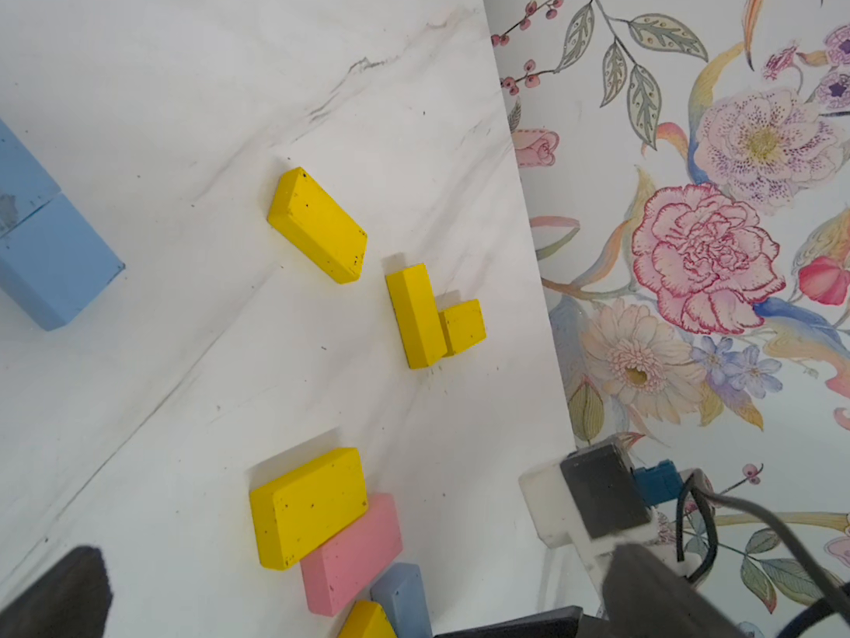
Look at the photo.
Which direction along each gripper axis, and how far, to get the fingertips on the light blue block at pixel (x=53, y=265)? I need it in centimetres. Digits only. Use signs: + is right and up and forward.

(-9.6, +1.8, +8.6)

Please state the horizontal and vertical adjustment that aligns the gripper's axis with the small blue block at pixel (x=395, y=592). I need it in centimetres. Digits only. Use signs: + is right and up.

(+1.7, -16.1)

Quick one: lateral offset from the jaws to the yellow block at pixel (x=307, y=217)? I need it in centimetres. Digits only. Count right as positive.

-2.7

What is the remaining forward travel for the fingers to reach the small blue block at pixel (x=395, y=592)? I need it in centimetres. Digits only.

10.6

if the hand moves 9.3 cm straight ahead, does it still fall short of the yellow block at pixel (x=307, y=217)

Yes

